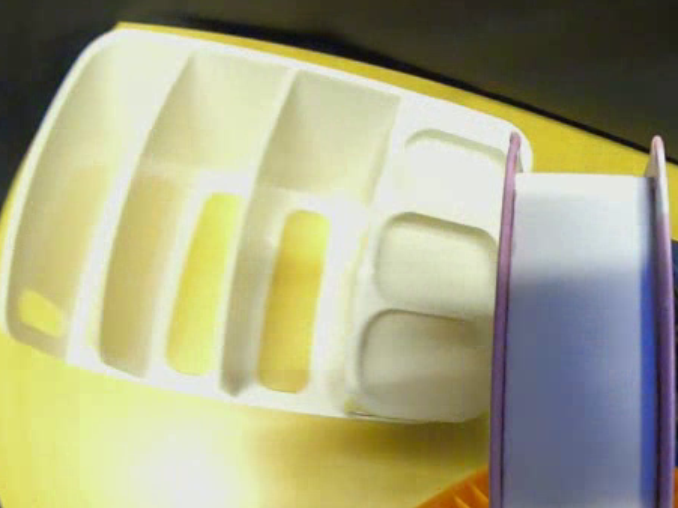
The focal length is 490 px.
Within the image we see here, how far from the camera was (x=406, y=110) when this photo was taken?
33.8 cm

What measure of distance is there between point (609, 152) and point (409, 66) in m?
0.318

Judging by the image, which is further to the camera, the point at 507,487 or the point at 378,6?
the point at 378,6

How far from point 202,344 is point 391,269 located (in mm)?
225

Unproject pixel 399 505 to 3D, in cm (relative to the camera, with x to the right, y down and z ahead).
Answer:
(3.1, 27.2, 41.5)

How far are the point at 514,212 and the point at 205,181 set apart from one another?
41.7 centimetres

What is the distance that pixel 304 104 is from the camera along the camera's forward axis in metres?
0.349

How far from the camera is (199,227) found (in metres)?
0.474

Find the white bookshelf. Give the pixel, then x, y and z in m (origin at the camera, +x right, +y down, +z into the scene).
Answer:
(223, 233), at (-0.119, -0.022, 0.478)

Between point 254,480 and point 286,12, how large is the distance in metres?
0.486

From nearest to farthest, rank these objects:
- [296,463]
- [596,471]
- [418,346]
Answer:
[596,471]
[418,346]
[296,463]

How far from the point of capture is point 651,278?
0.089m

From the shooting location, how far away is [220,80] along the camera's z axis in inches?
13.31

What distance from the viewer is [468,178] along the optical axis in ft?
1.111

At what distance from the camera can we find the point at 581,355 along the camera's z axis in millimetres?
92

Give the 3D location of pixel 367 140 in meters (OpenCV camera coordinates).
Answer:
(0.018, -0.100, 0.377)

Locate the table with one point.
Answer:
[133,486]

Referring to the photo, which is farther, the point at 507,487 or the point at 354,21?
the point at 354,21

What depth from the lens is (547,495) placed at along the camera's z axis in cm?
8.4

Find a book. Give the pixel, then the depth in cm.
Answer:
(578,427), 8.7 cm
